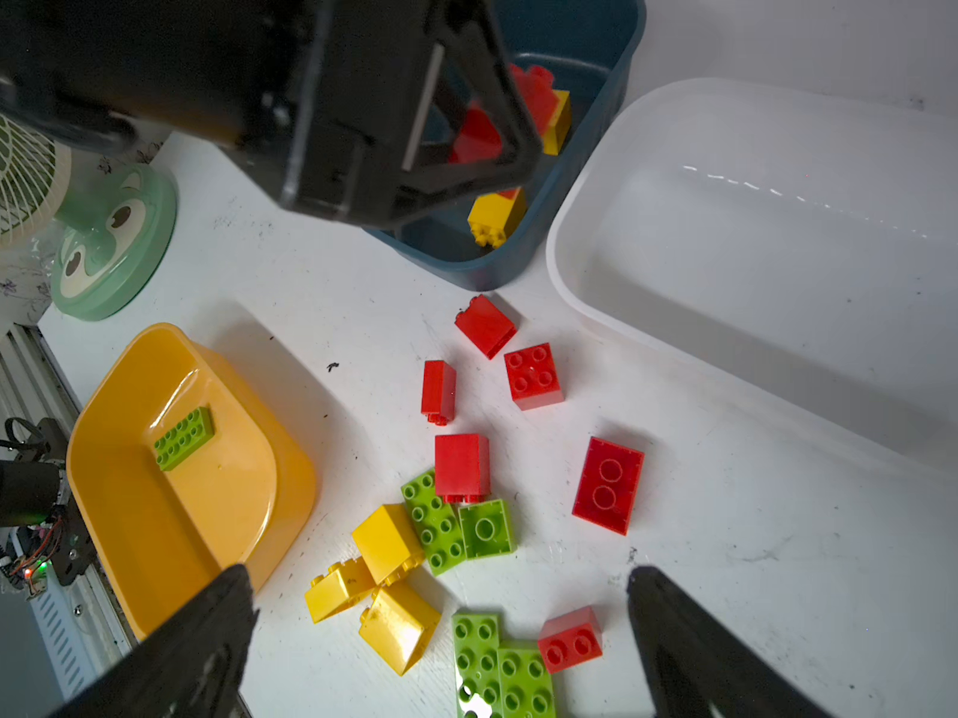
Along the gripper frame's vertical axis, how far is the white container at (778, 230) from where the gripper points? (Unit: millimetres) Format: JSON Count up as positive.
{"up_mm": 38}
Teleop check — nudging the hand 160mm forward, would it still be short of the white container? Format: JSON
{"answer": true}
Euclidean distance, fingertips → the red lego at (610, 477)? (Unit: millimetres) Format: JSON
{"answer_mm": 196}
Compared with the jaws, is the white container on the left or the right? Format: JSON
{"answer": "right"}
